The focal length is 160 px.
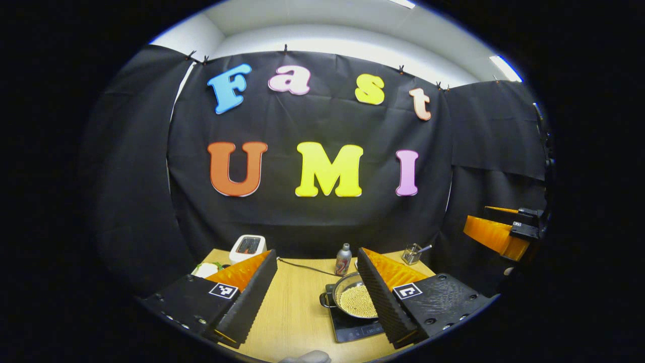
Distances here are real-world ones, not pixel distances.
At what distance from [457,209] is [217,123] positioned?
1.621 m

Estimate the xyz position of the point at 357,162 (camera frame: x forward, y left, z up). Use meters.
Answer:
(0.808, -0.182, 0.126)

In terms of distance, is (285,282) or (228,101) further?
(228,101)

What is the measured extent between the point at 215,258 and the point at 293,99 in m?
0.974

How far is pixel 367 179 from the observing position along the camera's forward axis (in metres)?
0.824

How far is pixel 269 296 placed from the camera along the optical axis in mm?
398

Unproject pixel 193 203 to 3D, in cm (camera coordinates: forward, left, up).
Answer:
(63.6, 65.9, -11.3)

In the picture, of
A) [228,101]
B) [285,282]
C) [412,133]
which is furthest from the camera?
[412,133]

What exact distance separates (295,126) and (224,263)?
0.809 m

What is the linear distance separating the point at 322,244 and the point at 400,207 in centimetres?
51.7

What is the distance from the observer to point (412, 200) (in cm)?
89.2

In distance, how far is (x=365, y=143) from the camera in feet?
2.684

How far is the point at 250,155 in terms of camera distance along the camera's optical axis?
0.690 meters

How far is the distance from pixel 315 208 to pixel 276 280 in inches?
16.57

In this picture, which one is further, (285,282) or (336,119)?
(336,119)

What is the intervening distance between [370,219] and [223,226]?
781 mm

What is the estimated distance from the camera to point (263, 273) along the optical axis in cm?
10.1

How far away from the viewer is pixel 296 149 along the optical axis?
0.745 meters

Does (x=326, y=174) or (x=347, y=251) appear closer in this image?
(x=347, y=251)

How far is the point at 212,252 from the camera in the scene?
1.969 ft

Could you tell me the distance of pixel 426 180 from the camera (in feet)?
2.962

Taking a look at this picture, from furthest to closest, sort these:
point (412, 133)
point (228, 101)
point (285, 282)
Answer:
point (412, 133), point (228, 101), point (285, 282)

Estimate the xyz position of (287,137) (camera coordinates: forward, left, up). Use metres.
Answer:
(0.735, 0.164, 0.253)
